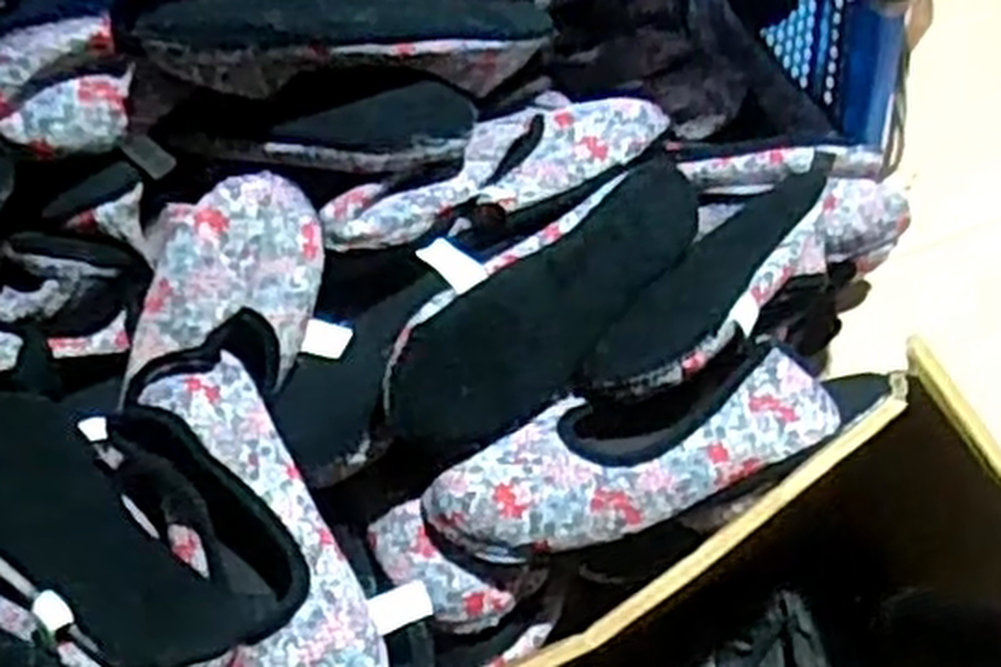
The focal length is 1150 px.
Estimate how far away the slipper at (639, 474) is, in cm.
70.1
